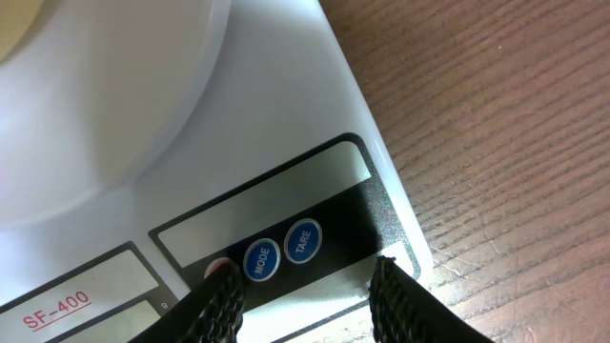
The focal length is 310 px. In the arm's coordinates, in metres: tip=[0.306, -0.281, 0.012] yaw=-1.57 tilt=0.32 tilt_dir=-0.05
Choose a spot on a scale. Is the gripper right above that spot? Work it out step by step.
Scale: pixel (254, 184)
Going straight down, the gripper lands at: (303, 276)
Gap right in the image ≈ -0.015 m
Gap up in the image ≈ 0.030 m
Image right, in the arm's axes = (cos(yaw), sin(yaw)) = (cos(-1.57), sin(-1.57)) = (0.001, -1.000)
Image up, in the arm's axes = (-sin(yaw), cos(yaw)) = (1.000, 0.001)
Move = gap right · image right + gap up · image up = -0.015 · (0.001, -1.000) + 0.030 · (1.000, 0.001) = (0.030, 0.015) m
Target = tip + move = (0.306, -0.281) + (0.030, 0.015) = (0.336, -0.266) m
Distance to move = √(0.030² + 0.015²) = 0.034 m
Lined up (within 0.02 m)? 0.034 ≥ 0.02, so no
